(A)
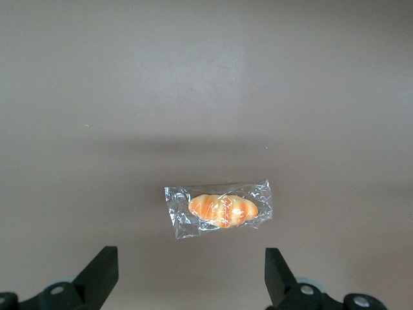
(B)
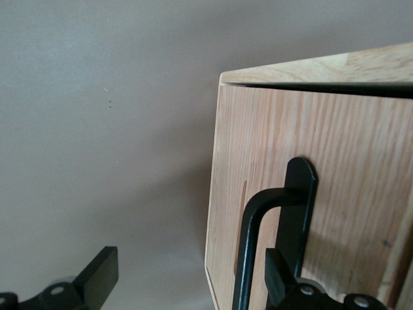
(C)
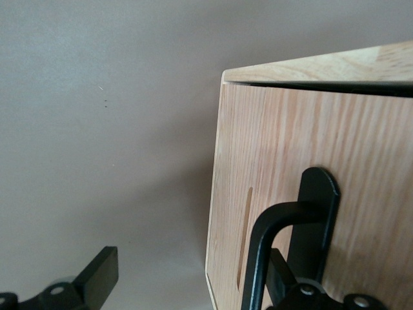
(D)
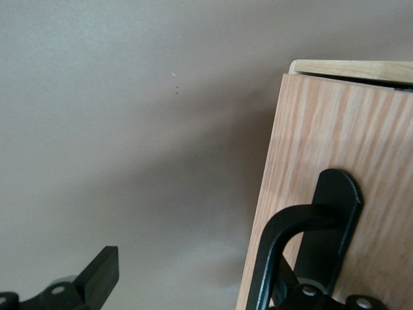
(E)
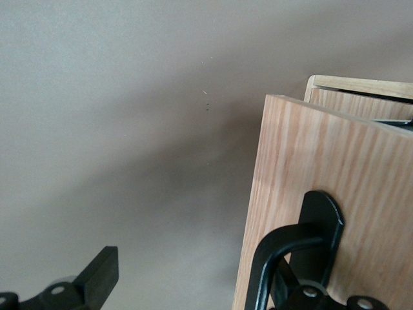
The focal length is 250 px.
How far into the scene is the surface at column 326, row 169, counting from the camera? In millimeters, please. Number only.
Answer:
138
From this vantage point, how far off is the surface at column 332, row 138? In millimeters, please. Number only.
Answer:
135
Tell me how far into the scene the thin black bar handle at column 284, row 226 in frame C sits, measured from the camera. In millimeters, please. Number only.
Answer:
125
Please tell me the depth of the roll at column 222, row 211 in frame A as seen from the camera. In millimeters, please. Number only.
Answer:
458
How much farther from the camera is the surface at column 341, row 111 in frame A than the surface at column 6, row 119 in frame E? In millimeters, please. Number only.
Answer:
190
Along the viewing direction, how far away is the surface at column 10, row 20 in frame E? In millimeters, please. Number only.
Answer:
253
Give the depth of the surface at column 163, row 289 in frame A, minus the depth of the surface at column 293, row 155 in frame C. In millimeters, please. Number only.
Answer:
368
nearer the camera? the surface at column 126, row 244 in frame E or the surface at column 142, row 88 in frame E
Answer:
surface at column 142, row 88 in frame E
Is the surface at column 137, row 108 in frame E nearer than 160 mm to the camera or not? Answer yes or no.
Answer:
No
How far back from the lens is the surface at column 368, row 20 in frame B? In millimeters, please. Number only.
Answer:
387
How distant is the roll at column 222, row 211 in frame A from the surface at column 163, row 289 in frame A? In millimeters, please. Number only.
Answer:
227
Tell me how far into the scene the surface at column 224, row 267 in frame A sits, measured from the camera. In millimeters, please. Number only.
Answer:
525
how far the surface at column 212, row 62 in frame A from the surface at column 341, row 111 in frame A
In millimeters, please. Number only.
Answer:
259
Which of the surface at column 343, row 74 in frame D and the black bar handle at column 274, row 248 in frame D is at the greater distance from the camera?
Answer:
surface at column 343, row 74 in frame D
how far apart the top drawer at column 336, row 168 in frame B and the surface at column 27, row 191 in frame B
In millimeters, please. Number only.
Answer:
393
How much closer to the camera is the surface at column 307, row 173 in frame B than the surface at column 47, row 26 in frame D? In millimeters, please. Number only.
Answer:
133
